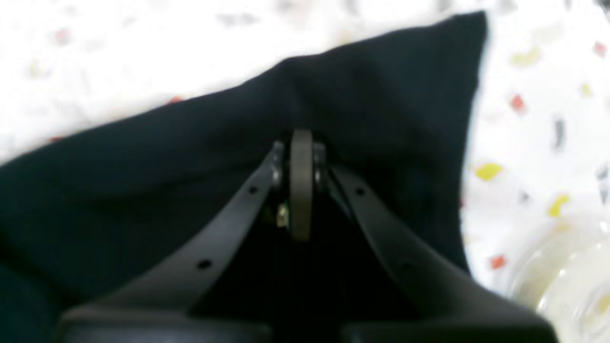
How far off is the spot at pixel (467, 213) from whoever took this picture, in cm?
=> Roughly 11.8cm.
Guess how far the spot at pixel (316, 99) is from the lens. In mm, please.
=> Roughly 107mm.
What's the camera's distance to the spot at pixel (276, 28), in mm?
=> Roughly 114mm.
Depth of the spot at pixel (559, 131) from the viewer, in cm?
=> Roughly 10.8cm.
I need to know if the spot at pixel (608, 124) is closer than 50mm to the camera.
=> No.
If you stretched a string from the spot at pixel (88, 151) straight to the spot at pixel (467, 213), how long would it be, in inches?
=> Roughly 6.8in.
